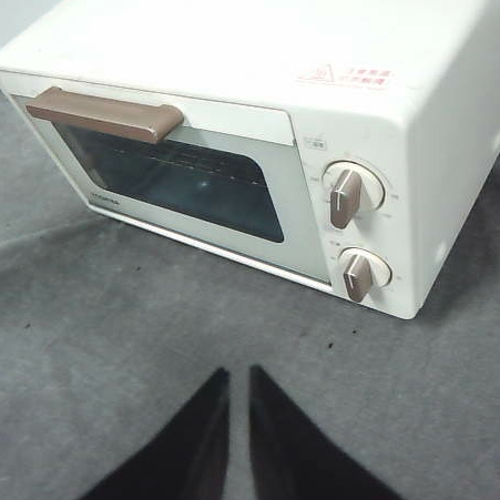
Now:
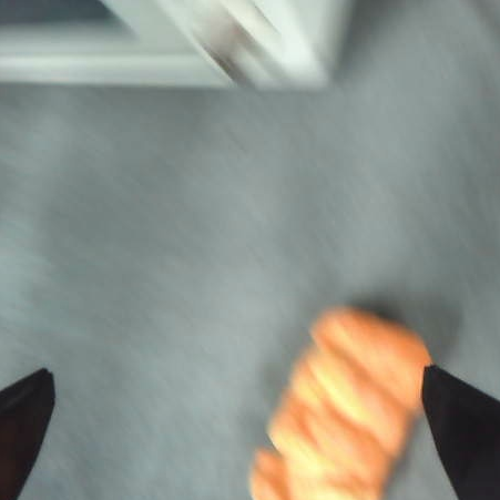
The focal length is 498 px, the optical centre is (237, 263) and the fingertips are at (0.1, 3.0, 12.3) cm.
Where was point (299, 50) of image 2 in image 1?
[405, 296]
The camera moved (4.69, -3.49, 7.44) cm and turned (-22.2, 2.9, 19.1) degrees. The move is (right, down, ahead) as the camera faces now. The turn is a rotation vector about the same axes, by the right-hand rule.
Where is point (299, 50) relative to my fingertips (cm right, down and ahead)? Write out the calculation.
Match in image 1: (405, 296)
Lens distortion: small
Without the rotation = (405, 296) rotated by (22.2, -2.9, -19.1) degrees = (357, 44)
Shift in x = 357 - 299 = 58 px
Pixels from centre = 357 - 237 = 120 px
Depth = (focal length * move right - pixels from centre * move ahead) / shift = (498 * 4.69 - 120 * 7.44) / 58 = (2335.62 - 892.8) / 58 = 1442.82 / 58 = 24.9 cm
Right of the camera = (x - centre x) * depth / focal length = (299 - 237) * 24.9 / 498 = 3.1 cm
Down from the camera = (y - centre y) * depth / focal length = (50 - 263) * 24.9 / 498 = -10.7 cm
From the fingertips = (right, down, depth) - fingertips = (3.1, -10.7, 24.9) - (0.1, 3.0, 12.3) = (3.0, -13.7, 12.6) cm
Between the fingers? no
